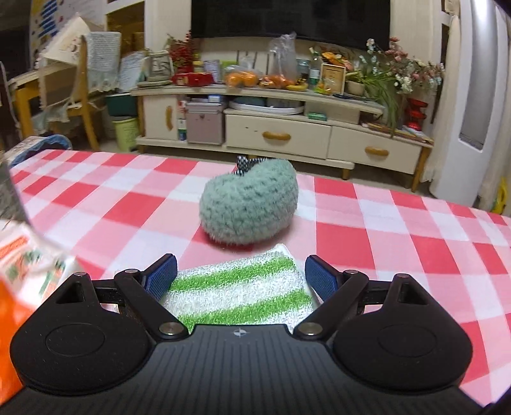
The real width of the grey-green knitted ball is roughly 2 inches.
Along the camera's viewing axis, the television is 36 inches out.
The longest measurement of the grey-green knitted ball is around 3 inches.
